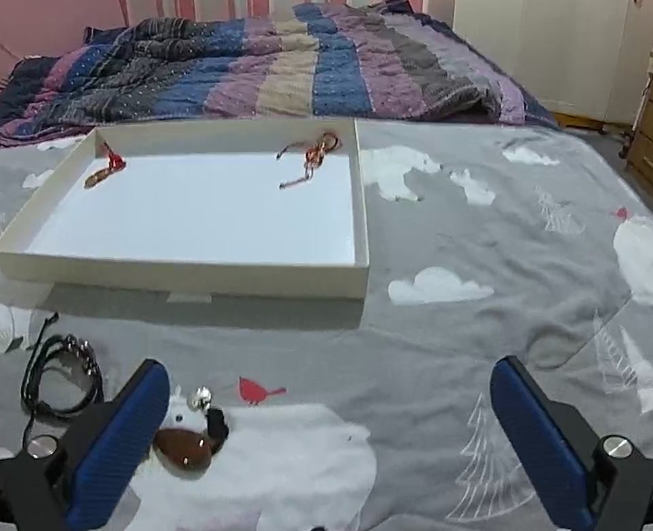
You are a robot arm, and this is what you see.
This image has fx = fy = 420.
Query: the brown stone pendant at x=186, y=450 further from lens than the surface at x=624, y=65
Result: No
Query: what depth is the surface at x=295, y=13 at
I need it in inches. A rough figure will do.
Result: 87 in
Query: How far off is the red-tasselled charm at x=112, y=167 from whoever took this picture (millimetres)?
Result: 431 mm
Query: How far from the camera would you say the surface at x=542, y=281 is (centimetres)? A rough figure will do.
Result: 31 cm
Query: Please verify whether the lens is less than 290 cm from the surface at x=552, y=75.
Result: Yes
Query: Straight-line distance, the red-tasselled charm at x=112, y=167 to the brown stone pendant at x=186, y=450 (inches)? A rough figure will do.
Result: 14 in
